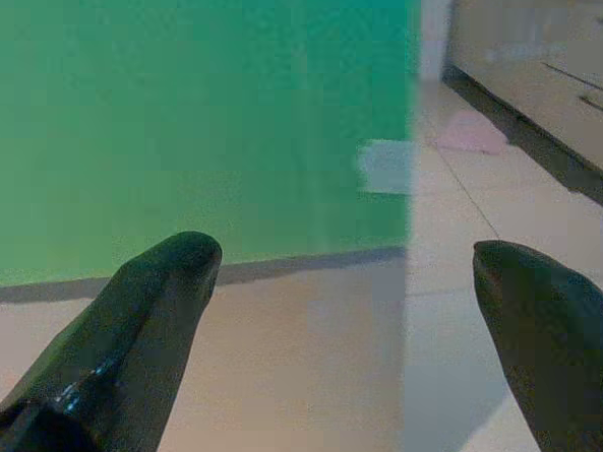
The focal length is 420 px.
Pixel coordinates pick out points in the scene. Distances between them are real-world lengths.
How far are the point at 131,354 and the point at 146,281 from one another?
1.5 cm

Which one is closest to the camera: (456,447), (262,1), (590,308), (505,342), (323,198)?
(590,308)

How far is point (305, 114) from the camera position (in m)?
0.259

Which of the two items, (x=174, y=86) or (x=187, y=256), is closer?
(x=187, y=256)

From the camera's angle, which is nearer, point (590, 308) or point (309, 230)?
point (590, 308)

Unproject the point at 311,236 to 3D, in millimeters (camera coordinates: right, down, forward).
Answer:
(8, 8, 311)

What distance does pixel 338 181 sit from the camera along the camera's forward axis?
0.939 ft

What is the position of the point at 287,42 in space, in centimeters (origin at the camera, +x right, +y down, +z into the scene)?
(-0.8, -10.4, 23.3)

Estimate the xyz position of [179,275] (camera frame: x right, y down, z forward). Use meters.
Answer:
(-0.024, 0.010, 0.082)

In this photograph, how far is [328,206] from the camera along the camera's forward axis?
11.75 inches

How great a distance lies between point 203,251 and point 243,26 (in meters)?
0.174

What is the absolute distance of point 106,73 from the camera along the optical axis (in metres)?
0.239

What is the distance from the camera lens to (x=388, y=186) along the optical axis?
288 millimetres

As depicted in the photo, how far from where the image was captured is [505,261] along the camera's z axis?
3.55 inches

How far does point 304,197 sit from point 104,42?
15.2 centimetres

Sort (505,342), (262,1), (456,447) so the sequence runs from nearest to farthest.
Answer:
(505,342) → (262,1) → (456,447)

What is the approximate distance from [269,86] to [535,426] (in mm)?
217

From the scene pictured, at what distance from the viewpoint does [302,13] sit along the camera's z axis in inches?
8.81

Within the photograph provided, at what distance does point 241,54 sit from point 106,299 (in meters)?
0.199

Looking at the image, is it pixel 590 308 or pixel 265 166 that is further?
pixel 265 166

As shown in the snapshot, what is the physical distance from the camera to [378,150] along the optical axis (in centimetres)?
27.3

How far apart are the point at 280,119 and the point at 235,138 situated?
1.22 inches

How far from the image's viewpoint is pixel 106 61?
0.235 meters
